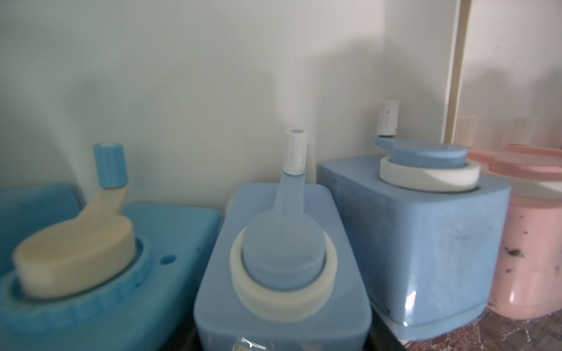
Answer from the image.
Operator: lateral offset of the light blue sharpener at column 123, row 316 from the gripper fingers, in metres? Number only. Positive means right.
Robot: -0.04
